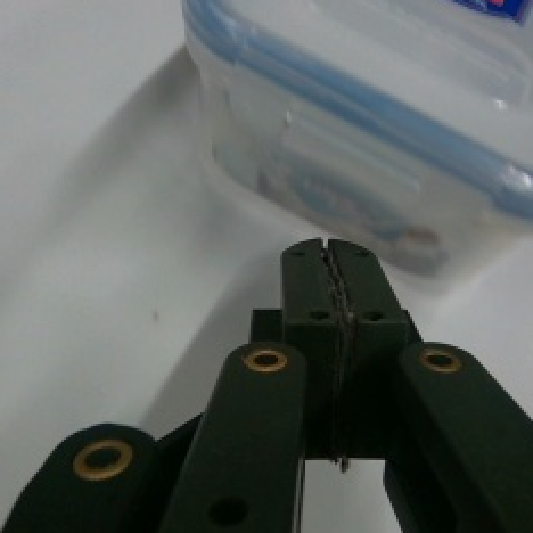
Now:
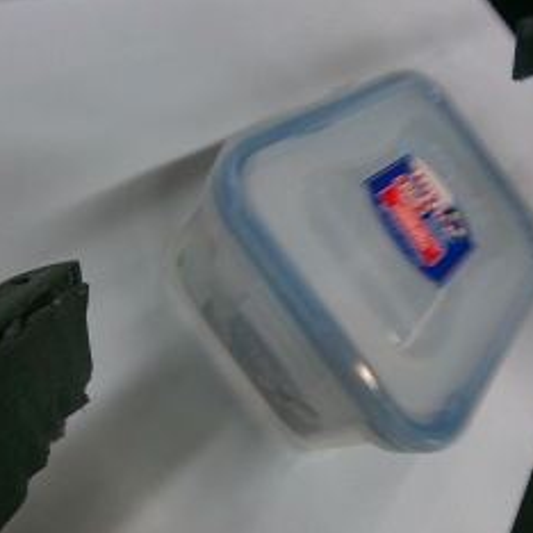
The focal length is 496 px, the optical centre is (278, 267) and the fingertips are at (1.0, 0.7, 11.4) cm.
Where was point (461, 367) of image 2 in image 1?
out of view
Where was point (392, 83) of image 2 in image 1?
out of view
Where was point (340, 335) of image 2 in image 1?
[421, 119]
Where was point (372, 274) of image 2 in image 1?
[431, 41]
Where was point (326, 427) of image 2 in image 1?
[453, 249]
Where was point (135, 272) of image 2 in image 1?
[174, 185]
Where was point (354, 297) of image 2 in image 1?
[423, 75]
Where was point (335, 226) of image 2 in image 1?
[360, 7]
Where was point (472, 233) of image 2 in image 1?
out of view
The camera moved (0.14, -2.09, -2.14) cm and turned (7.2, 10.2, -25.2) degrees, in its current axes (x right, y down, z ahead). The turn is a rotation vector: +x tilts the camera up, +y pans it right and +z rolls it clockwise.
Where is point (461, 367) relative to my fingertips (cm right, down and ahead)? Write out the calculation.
Match in image 1: out of view, so can't triangulate
Depth ≈ 13.0 cm
Right of the camera = (x − centre x) × depth / focal length = (461 − 278) × 13.0 / 496 = 4.8 cm
Down from the camera = (y − centre y) × depth / focal length = (367 − 267) × 13.0 / 496 = 2.6 cm
Offset = (right, down, depth) − fingertips = (4.8, 2.6, 13.0) − (1.0, 0.7, 11.4) = (3.8, 1.9, 1.6) cm
Would closing now pinch that exact spot? no
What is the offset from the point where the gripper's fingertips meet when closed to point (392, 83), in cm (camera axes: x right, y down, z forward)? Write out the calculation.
Match in image 1: out of view, so can't triangulate
Depth ≈ 16.9 cm
Right of the camera = (x − centre x) × depth / focal length = (392 − 278) × 16.9 / 496 = 3.9 cm
Down from the camera = (y − centre y) × depth / focal length = (83 − 267) × 16.9 / 496 = -6.3 cm
Offset = (right, down, depth) − fingertips = (3.9, -6.3, 16.9) − (1.0, 0.7, 11.4) = (2.9, -7.0, 5.5) cm
Would closing now pinch that exact spot? no
